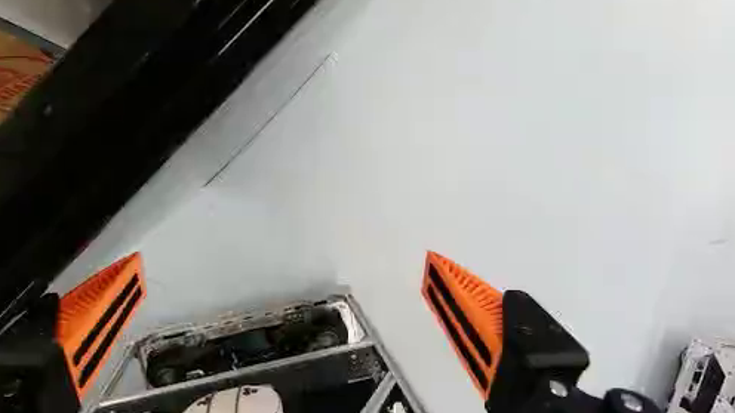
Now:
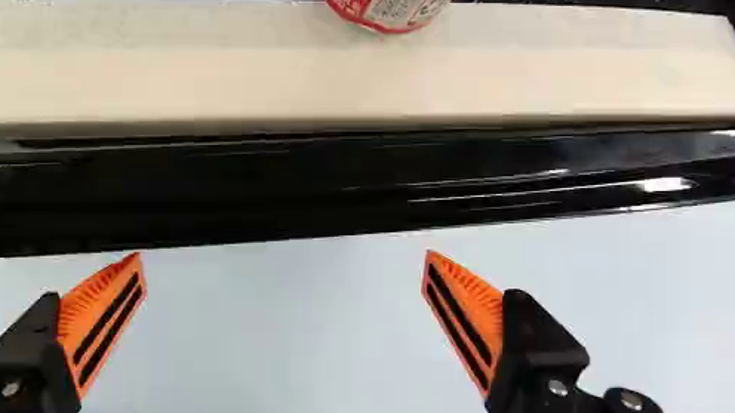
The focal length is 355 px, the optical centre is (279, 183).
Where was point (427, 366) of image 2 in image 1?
[422, 184]
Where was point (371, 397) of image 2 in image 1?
[372, 223]
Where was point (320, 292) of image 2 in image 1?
[304, 137]
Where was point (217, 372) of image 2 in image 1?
[221, 232]
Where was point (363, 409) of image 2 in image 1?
[366, 235]
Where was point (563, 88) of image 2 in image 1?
out of view
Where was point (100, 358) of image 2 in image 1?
on the gripper
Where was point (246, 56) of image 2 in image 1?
out of view
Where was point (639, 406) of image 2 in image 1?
on the gripper
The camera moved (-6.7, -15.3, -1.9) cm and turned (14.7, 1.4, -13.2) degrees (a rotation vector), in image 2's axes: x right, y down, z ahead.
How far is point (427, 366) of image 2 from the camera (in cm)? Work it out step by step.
Same point in image 1: (422, 184)
Lens distortion: small
With the camera's turn undone = (422, 184) rotated by (-14.7, -1.4, 13.2) degrees = (404, 309)
Parallax in y = 309 − 366 = -57 px
Pixels from centre = 309 − 183 = 126 px
Depth = (focal length × move down − pixels from centre × move ahead) / parallax = (355 × (-15.3) − 126 × (-1.9)) / (-57) = (-5431.5 − (-239.4)) / (-57) = -5192.1 / (-57) = 91.1 cm
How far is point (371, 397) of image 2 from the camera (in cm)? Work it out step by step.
Same point in image 1: (372, 223)
Lens distortion: small
With the camera's turn undone = (372, 223) rotated by (-14.7, -1.4, 13.2) degrees = (346, 340)
Parallax in y = 340 − 397 = -57 px
Pixels from centre = 340 − 183 = 157 px
Depth = (focal length × move down − pixels from centre × move ahead) / parallax = (355 × (-15.3) − 157 × (-1.9)) / (-57) = (-5431.5 − (-298.3)) / (-57) = -5133.2 / (-57) = 90.1 cm
